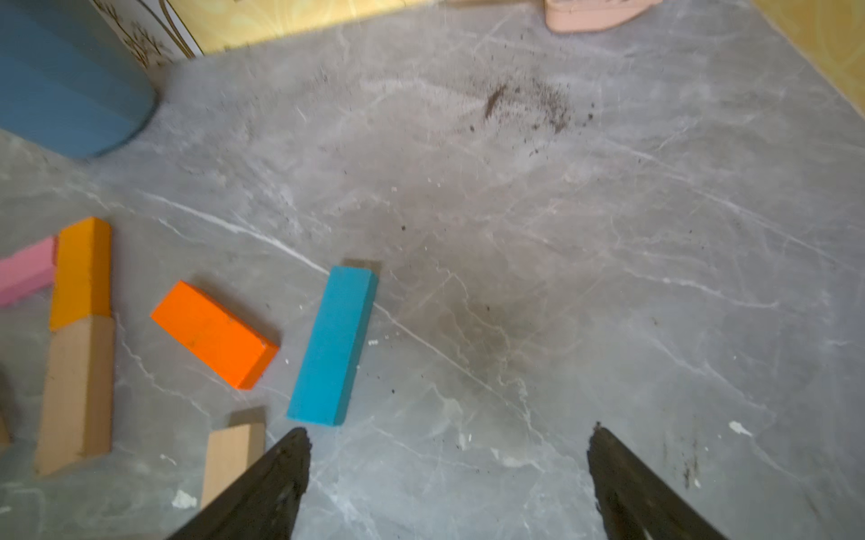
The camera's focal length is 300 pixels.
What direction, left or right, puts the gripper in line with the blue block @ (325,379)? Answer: Left.
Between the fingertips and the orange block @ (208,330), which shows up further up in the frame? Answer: The orange block @ (208,330).
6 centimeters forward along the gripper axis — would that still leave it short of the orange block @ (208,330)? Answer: Yes.
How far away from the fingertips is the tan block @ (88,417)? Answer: 24 centimeters.
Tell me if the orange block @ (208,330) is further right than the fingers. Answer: No.
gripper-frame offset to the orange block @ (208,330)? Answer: 16 centimeters to the left; 3 centimeters down; 10 centimeters forward.
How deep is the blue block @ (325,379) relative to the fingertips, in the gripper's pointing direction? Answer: 7 centimeters.
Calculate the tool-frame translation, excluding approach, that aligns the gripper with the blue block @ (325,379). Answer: 7 centimeters to the left; 4 centimeters down.
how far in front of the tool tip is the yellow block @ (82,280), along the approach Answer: 13 centimeters.
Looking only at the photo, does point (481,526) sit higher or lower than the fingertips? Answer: Lower.
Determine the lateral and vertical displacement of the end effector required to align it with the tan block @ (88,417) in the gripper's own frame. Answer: 22 centimeters to the left; 7 centimeters down.
